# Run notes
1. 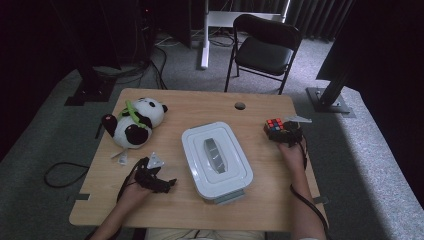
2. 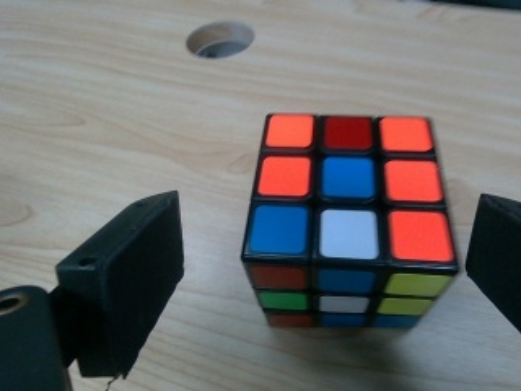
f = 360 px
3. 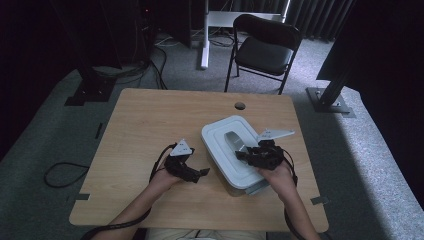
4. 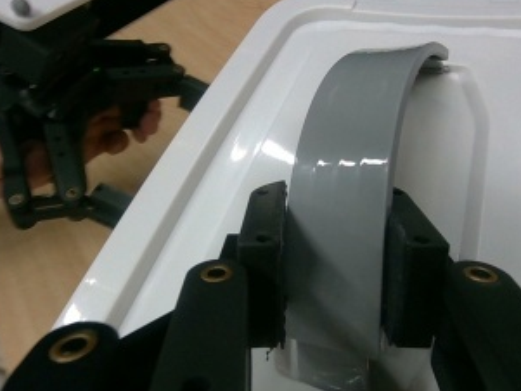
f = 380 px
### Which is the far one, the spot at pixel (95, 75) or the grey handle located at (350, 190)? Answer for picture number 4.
spot at pixel (95, 75)

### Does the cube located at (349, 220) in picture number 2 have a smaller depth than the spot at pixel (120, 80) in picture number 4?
yes

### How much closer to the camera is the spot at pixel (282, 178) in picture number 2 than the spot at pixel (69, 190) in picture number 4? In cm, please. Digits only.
9.6

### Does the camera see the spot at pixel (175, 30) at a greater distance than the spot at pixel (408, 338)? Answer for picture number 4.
yes

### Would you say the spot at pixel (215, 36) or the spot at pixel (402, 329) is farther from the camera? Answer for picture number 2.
spot at pixel (215, 36)

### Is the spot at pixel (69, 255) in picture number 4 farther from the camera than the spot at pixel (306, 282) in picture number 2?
yes

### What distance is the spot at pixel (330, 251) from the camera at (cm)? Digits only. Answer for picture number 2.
9.0

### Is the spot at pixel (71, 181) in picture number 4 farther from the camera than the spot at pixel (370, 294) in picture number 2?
yes

